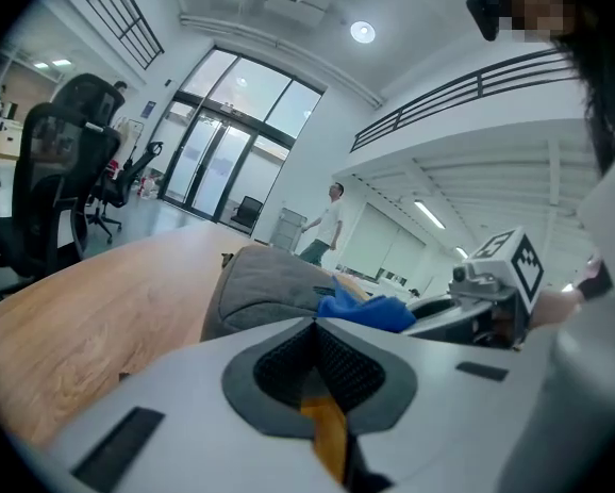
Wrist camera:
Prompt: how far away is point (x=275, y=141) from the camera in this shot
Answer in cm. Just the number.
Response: 359

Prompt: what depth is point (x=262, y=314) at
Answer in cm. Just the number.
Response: 15

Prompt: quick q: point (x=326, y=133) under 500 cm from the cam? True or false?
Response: true

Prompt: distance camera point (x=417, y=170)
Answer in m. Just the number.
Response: 2.17

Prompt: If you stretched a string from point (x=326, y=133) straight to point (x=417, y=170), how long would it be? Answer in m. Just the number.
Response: 2.57

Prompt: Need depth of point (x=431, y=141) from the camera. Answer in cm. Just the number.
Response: 129

